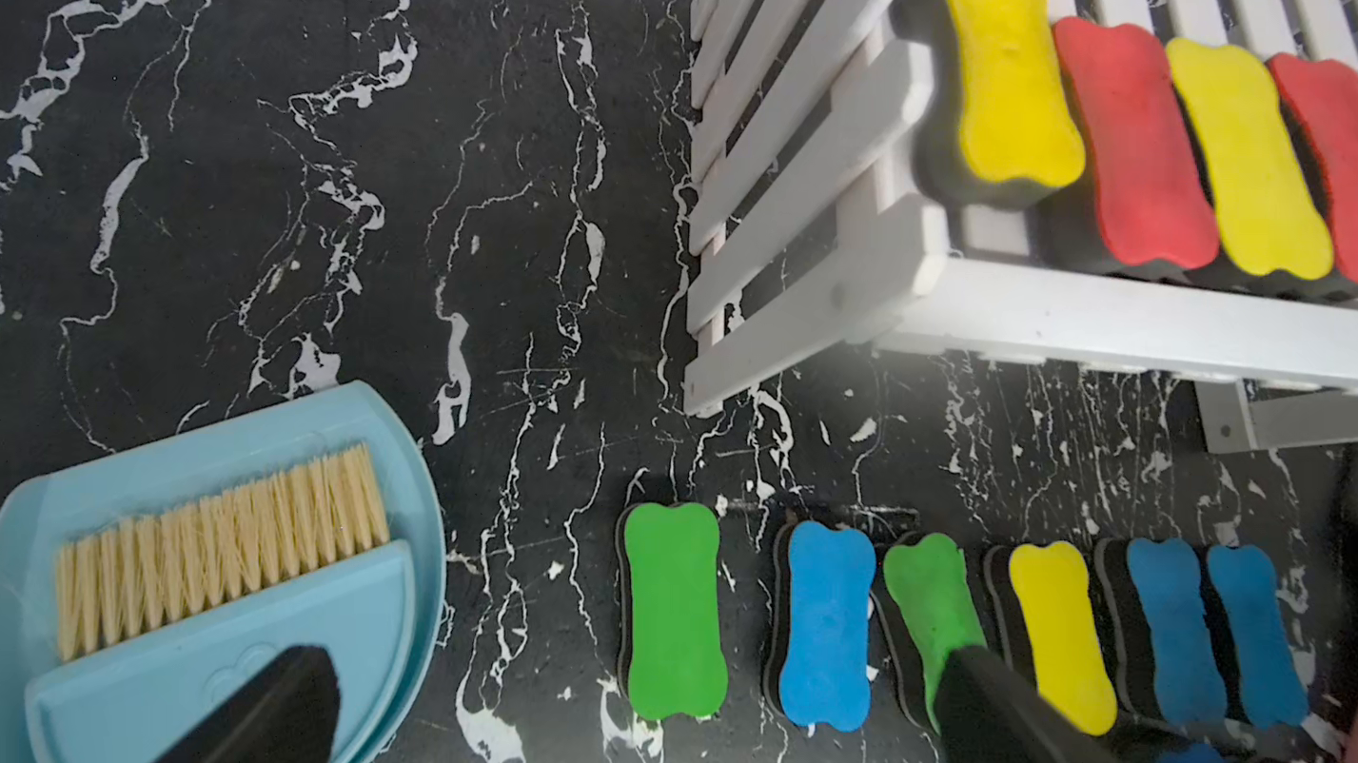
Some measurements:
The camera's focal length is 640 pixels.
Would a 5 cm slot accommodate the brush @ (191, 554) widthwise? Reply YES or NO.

YES.

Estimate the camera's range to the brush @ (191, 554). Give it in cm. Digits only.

22.6

